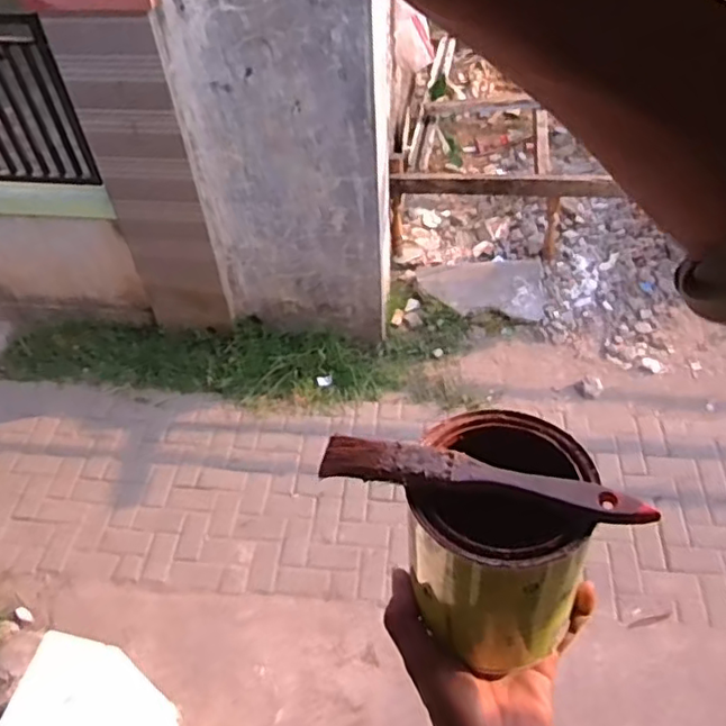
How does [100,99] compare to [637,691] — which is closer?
[637,691]

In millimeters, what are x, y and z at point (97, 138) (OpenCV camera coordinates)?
(-1049, -885, 2628)

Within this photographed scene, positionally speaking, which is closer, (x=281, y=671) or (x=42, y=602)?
(x=281, y=671)

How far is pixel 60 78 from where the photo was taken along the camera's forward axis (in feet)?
8.026

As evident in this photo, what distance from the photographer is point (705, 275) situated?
0.230 meters

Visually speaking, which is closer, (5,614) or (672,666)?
(672,666)

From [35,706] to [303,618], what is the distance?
0.956 meters

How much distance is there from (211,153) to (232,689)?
197.1cm

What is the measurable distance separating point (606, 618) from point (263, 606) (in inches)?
49.20

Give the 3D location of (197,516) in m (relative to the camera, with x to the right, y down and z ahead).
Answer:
(-0.669, 0.619, 2.686)

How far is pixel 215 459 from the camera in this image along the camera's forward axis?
113.38 inches

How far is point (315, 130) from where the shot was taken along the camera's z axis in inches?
98.68

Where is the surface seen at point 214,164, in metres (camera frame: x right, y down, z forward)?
(-0.597, -0.795, 2.670)

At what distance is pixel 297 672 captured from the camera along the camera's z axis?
2.235m

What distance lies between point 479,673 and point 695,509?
101.52 inches

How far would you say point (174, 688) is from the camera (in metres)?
2.267

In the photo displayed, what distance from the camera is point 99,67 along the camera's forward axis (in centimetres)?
241.0

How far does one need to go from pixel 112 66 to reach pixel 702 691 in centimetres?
293.7

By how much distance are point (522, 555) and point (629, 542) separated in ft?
8.232

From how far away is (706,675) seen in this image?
86.85 inches

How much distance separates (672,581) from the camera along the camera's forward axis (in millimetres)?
2501
